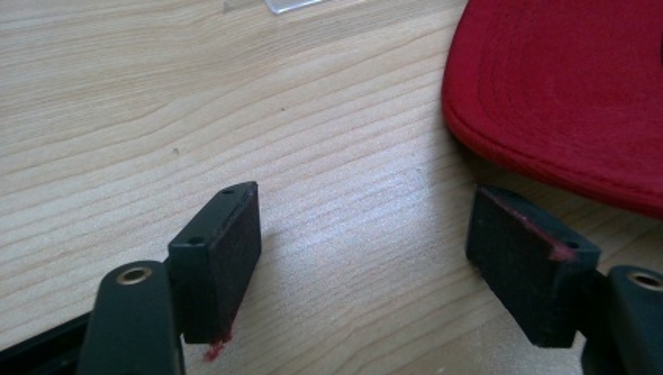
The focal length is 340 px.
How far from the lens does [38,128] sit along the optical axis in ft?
0.42

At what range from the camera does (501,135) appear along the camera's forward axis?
0.324 ft

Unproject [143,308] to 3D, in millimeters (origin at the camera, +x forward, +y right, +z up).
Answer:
(54, -31, -19)

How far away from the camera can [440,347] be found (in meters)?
0.09

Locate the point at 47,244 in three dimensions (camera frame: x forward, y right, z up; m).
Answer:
(0.106, -0.091, -0.018)

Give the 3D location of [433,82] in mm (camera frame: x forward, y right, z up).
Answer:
(141, 42, 45)

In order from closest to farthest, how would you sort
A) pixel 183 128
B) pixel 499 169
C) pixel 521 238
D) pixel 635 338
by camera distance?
pixel 635 338, pixel 521 238, pixel 499 169, pixel 183 128

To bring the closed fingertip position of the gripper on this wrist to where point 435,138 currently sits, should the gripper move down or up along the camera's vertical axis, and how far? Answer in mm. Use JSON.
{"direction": "up", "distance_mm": 25}

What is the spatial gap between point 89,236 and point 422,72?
13.9 cm

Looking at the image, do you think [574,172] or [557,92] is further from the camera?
[557,92]

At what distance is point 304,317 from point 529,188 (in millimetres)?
77

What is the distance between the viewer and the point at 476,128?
101 mm

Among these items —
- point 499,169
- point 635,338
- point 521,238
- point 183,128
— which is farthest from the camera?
point 183,128

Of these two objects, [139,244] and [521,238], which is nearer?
[521,238]

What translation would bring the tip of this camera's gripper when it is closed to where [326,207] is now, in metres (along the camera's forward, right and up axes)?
(0.001, -0.012, 0.000)

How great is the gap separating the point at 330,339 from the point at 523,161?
71 mm

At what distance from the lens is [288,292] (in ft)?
0.33

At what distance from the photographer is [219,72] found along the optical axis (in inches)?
5.66

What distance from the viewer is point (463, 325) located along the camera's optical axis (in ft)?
0.31

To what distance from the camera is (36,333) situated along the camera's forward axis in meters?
0.09

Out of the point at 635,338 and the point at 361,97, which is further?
the point at 361,97

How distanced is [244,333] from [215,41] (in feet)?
0.42

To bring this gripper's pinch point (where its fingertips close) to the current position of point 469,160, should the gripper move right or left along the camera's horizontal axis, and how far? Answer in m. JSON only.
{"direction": "right", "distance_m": 0.040}

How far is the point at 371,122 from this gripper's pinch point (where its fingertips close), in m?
0.04

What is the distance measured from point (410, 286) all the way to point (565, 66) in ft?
0.36

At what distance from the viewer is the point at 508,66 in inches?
5.19

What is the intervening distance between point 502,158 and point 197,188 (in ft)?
0.32
